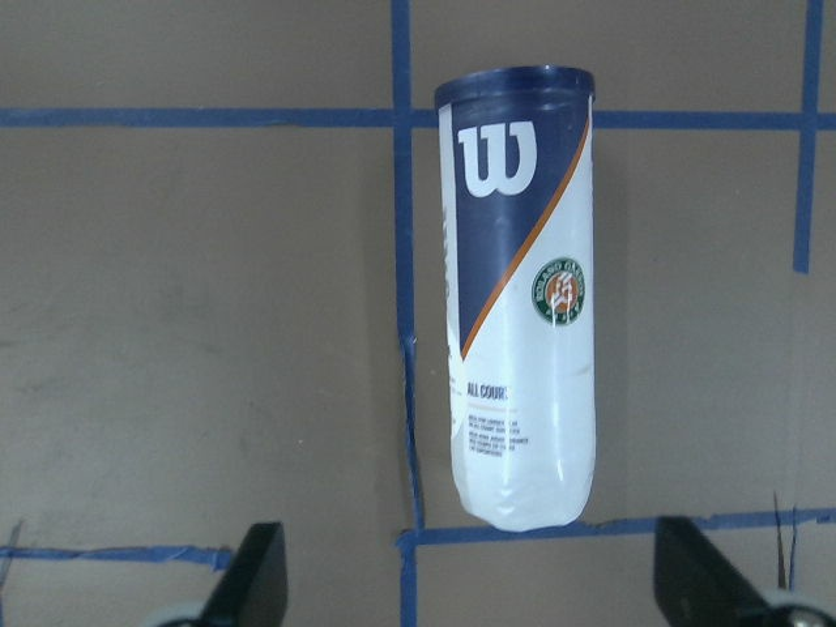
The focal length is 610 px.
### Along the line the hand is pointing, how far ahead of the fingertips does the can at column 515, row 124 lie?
120 millimeters.

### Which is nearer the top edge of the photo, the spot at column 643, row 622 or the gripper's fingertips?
The gripper's fingertips.

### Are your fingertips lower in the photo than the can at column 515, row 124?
Yes.

